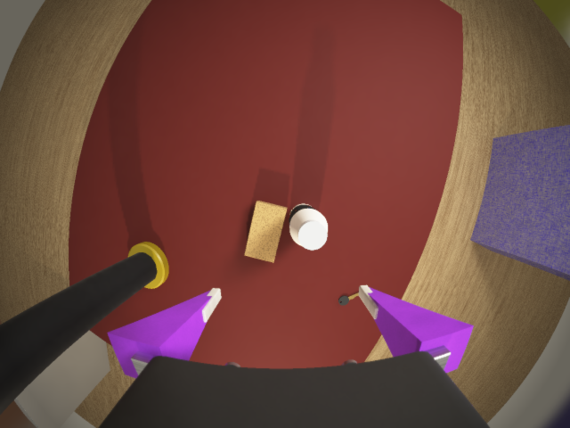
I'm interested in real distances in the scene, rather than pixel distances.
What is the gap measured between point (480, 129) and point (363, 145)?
1418 mm

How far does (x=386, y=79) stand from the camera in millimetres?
337

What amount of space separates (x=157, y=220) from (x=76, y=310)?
0.23 m

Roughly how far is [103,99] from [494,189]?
5.990 feet

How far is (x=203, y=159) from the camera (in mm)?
358

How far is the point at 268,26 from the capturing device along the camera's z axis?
1.071ft

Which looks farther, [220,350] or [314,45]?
[220,350]

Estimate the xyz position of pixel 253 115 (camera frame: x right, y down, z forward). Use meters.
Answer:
(-0.052, -0.163, 0.349)

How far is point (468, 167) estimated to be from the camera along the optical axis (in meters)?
1.07

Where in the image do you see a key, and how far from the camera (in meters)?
(346, 299), 0.381 meters

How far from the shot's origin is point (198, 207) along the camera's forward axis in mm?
367

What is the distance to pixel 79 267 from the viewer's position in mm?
387

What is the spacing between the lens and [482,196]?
1.08 meters

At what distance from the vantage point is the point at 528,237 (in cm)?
66.0

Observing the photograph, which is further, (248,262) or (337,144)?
(248,262)

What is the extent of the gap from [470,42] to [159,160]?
212.0 cm

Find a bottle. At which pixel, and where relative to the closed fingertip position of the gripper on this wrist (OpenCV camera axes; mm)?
(309, 229), offset (22, -33, 97)

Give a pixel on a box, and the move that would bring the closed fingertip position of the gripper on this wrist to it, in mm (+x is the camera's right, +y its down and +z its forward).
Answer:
(265,231), offset (-32, -23, 210)

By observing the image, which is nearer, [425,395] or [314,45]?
[425,395]

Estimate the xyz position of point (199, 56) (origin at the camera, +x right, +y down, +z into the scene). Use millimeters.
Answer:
(-162, -296, 334)
